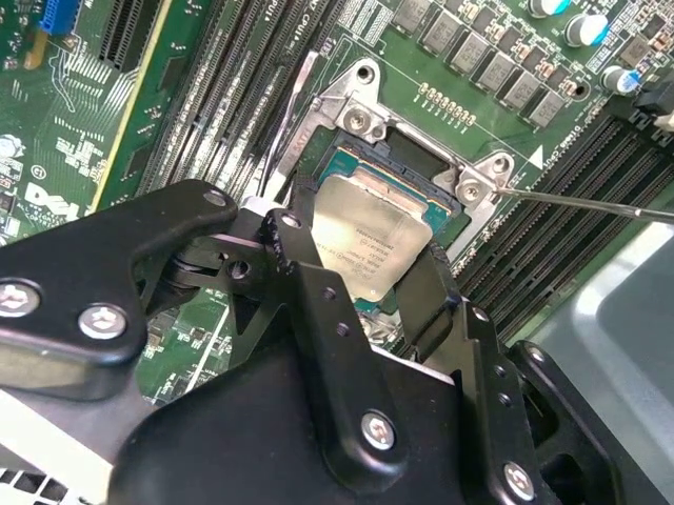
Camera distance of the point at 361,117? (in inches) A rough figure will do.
The point at 361,117 sits about 5 inches away.
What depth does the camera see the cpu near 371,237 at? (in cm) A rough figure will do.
It's roughly 15 centimetres from the lens.
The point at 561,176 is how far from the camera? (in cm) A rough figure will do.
14 centimetres or so.
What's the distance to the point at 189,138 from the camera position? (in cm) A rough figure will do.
Around 14 centimetres.
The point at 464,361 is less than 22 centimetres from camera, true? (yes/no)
yes
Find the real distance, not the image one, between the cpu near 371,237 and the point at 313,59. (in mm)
They're about 61 millimetres apart.
